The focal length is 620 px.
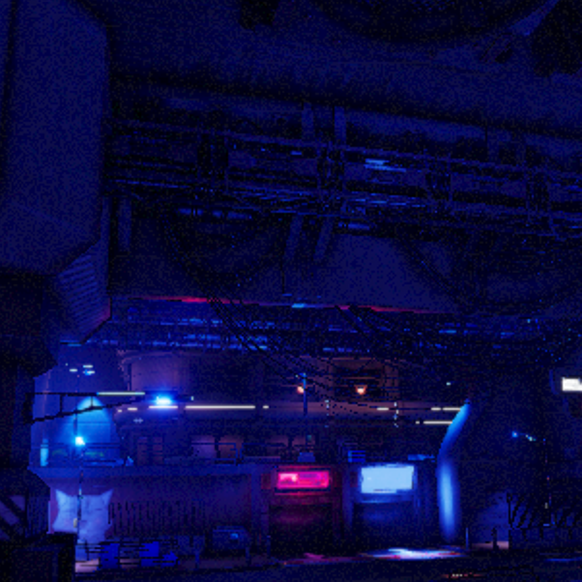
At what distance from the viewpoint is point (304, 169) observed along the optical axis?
521 inches

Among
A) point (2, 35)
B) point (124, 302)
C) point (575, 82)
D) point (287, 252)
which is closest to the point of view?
point (2, 35)

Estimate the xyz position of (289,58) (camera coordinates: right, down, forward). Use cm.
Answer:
(-3, -500, 1405)

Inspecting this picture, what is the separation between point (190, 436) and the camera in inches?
1580

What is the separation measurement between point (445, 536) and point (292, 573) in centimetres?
1230

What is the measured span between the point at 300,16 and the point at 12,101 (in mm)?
5054

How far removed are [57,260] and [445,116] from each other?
10321 millimetres

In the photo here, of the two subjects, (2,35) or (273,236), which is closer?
(2,35)

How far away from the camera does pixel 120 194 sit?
13126 mm

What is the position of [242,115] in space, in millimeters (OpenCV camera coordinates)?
(-1155, -4158, 15355)

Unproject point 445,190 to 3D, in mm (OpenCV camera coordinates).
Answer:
(3441, -2171, 13935)

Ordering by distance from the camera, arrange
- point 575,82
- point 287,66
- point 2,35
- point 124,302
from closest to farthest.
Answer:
point 2,35 → point 575,82 → point 287,66 → point 124,302

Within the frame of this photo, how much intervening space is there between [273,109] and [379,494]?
2682 centimetres

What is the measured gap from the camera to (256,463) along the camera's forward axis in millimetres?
34571

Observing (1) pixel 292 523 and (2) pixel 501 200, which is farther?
(1) pixel 292 523

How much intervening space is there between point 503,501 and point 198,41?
1248 inches

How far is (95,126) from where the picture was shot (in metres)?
12.2

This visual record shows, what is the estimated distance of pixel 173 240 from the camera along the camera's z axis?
15.2 metres

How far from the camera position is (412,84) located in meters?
14.9

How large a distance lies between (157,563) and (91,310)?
54.8 feet

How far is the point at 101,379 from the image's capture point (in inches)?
2067

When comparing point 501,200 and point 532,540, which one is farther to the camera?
point 532,540

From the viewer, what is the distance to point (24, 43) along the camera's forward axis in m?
11.1
